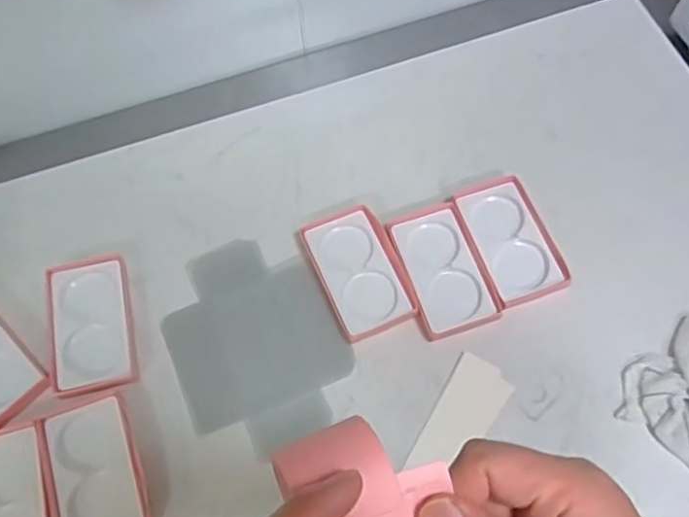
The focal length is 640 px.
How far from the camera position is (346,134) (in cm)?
78.2

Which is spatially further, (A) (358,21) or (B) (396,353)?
(A) (358,21)

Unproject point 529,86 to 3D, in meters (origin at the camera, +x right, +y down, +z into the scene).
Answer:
(0.233, -0.217, 0.803)

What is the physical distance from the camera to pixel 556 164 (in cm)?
75.9

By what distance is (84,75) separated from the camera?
79.5 centimetres

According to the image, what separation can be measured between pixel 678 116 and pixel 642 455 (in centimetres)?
40.8

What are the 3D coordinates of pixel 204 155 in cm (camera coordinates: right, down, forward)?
(-17.1, -12.5, 79.0)

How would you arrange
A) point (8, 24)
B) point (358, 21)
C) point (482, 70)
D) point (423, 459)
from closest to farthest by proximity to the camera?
point (423, 459)
point (8, 24)
point (482, 70)
point (358, 21)

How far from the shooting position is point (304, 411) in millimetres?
655

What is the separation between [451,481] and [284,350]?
0.46 metres

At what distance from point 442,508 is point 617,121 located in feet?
2.19

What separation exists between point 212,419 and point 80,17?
1.619ft

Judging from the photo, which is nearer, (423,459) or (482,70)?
(423,459)

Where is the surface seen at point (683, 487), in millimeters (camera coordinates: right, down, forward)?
(335, 226, 614)

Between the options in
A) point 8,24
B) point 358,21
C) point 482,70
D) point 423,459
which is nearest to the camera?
point 423,459

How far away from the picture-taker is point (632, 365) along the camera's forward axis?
0.66 m

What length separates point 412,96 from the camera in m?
0.79

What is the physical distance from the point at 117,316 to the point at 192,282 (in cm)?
8.8

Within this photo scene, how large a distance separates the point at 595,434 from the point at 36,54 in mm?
751

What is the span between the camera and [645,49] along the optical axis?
0.81 meters

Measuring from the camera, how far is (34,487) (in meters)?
0.62

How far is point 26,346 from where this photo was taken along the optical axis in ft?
2.23

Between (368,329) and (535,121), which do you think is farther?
(535,121)
